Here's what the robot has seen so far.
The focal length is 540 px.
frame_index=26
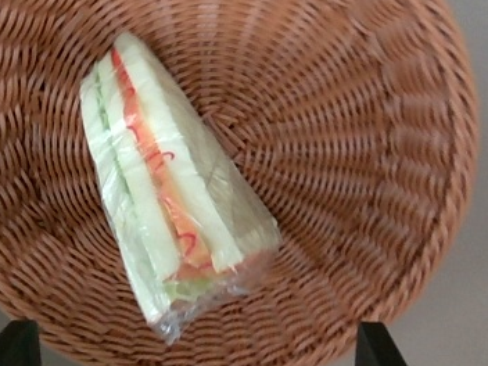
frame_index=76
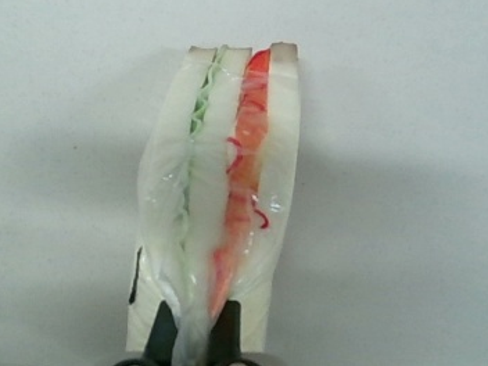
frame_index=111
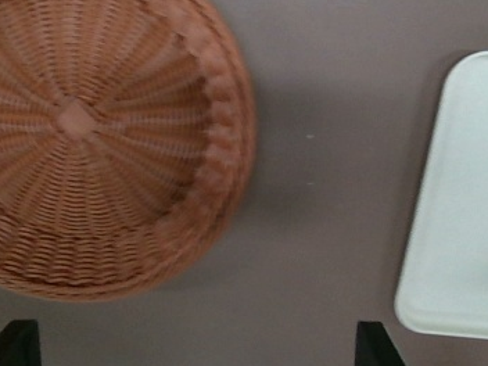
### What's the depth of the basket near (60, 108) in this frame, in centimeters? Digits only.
44.0

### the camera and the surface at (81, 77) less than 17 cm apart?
nope

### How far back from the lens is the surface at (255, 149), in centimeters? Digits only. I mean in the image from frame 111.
46.5

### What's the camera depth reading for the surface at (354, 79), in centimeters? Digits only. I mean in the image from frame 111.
44.6

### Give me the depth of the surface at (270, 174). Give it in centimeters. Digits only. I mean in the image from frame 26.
32.8

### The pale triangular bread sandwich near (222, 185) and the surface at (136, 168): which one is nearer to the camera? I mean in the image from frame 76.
pale triangular bread sandwich near (222, 185)

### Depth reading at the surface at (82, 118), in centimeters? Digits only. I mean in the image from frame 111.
44.1

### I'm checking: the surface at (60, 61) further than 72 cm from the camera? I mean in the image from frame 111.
nope

